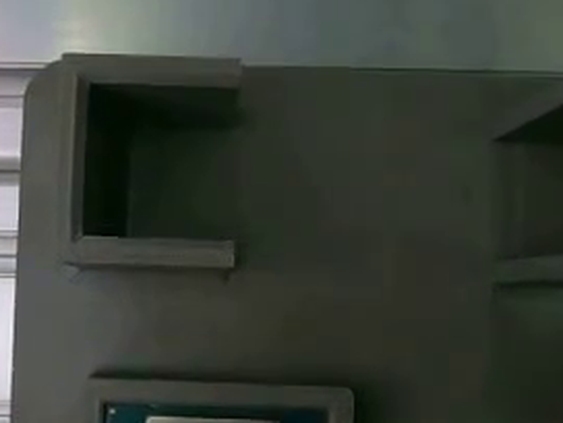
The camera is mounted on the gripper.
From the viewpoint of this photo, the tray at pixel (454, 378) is 19cm away.
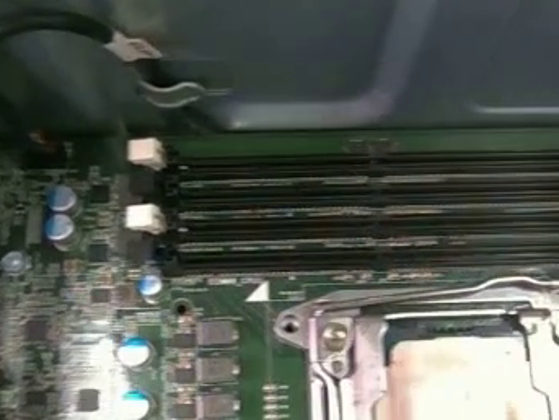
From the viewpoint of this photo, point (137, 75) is 19cm away.
